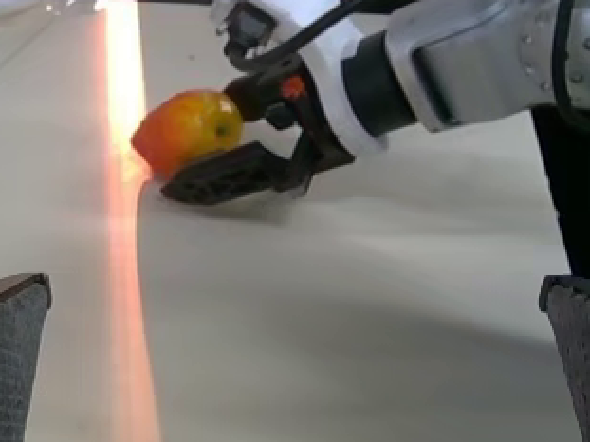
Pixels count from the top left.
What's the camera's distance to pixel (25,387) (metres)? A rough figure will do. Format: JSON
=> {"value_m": 0.09}
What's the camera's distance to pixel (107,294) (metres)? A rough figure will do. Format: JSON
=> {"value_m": 0.35}
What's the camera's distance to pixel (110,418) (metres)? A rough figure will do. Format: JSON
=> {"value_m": 0.29}
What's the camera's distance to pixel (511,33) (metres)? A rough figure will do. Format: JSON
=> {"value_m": 0.32}
